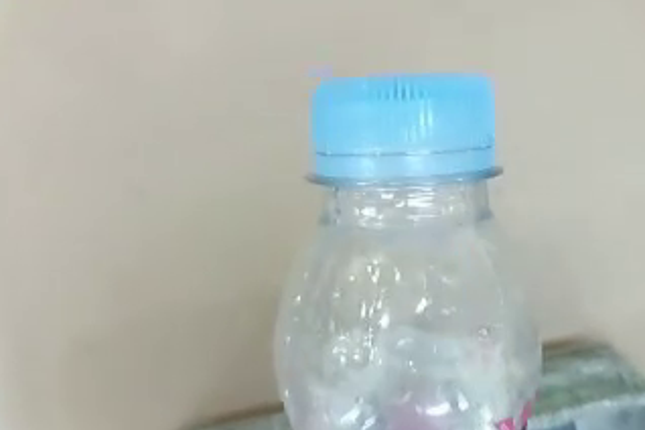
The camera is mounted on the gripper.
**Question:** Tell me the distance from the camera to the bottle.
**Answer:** Maybe 10.0 centimeters.

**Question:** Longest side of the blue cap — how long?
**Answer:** Maybe 2.7 centimeters.

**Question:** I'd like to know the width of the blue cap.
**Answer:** I'd say 1.5 centimeters.

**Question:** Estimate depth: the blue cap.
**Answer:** 10.3 centimeters.

